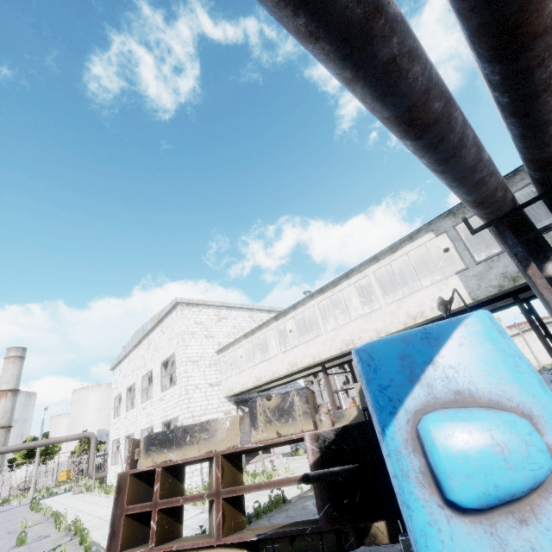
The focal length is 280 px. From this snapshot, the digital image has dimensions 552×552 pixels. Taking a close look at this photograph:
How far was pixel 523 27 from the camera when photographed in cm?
206

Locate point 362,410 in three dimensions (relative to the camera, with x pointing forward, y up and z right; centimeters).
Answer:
(505, -247, 159)

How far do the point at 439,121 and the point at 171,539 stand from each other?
8.40 metres

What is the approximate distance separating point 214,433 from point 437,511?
15.5 feet

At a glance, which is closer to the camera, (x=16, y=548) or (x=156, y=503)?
(x=156, y=503)

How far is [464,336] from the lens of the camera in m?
3.28

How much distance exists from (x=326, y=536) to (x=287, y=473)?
409 inches

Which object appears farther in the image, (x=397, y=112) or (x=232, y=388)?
(x=232, y=388)

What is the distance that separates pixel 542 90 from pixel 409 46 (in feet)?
5.11

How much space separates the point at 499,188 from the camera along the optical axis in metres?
3.99

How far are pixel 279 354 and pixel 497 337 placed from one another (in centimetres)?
1237

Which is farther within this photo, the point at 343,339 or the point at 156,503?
the point at 343,339

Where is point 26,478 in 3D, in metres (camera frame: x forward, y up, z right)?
(40.28, -29.52, -36.44)

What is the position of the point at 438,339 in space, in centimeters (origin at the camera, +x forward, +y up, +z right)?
(335, -77, 198)

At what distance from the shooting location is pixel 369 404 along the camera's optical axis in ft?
11.4

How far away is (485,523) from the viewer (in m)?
2.46

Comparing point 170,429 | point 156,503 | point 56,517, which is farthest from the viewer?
point 56,517

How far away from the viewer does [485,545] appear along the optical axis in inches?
94.4

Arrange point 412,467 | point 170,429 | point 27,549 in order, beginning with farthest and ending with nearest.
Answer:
point 27,549, point 170,429, point 412,467

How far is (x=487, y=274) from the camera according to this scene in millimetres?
8375

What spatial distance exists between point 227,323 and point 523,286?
17.4 metres

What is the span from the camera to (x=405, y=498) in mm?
2805

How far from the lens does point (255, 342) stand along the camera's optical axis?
68.6ft
